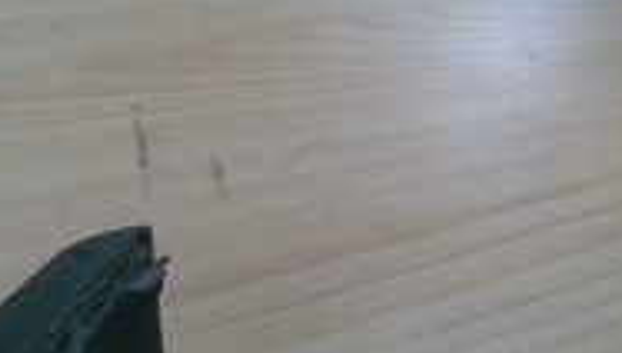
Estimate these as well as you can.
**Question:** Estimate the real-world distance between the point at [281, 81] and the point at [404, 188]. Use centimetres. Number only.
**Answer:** 6.4

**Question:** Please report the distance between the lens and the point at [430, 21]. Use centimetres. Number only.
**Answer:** 27.9

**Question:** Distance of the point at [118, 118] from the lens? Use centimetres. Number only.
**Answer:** 24.0

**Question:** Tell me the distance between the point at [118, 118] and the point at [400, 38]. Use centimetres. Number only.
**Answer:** 10.6

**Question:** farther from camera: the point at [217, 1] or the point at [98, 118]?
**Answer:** point at [217, 1]

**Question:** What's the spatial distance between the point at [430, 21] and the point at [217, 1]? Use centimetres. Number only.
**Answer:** 8.3

